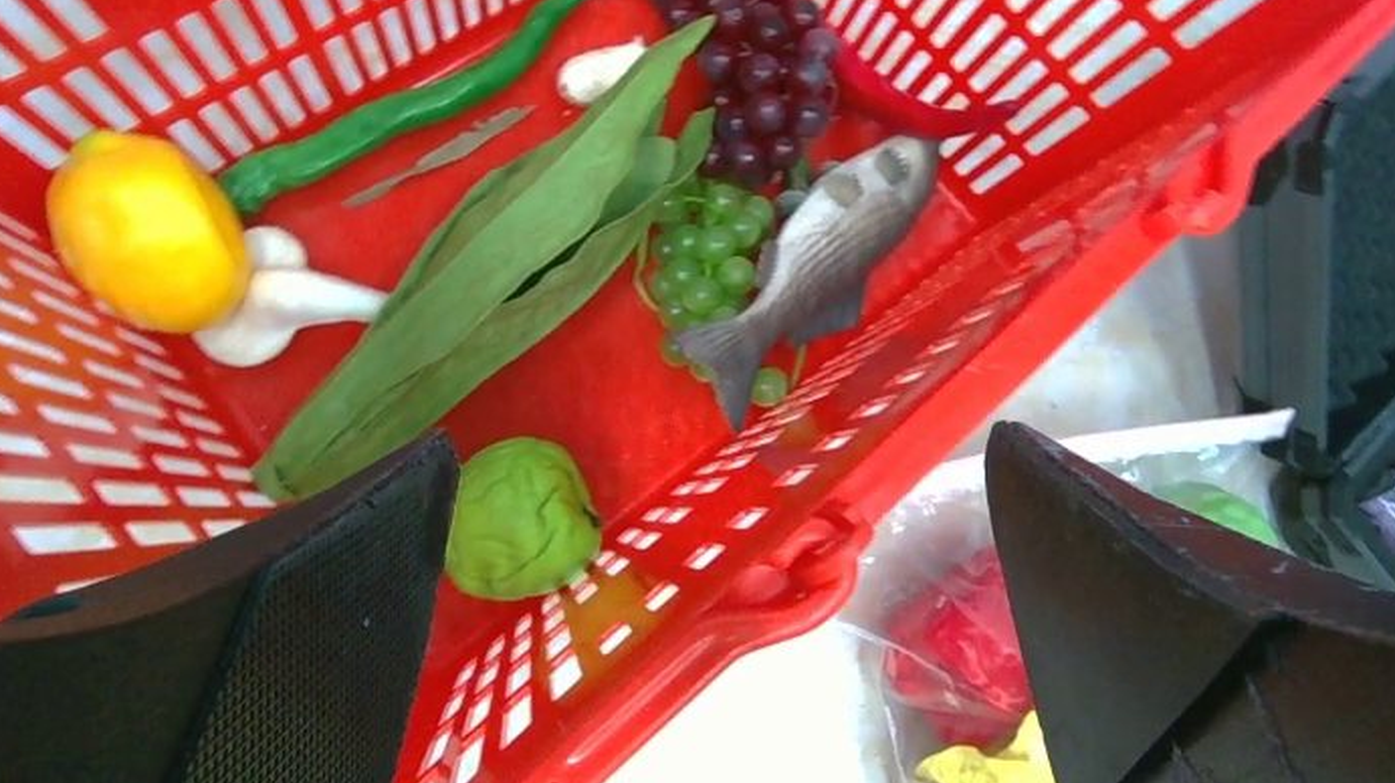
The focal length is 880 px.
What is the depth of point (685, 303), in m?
0.426
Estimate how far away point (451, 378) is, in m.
0.381
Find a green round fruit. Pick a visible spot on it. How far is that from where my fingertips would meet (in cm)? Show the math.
Where the fingertips would meet: at (726, 444), depth ~ 14.9 cm
Green round fruit: at (525, 521), depth ~ 35.5 cm
Ahead = object depth - fingertip depth = 35.5 - 14.9 = 20.6 cm
Right of the fingertips ~ -8.2 cm
Down from the fingertips ~ 5.8 cm
Straight-line distance = sqrt(ahead**2 + right**2 + down**2) = sqrt(20.6**2 + (-8.2)**2 + 5.8**2) = 22.9 cm
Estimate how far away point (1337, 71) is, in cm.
27.0
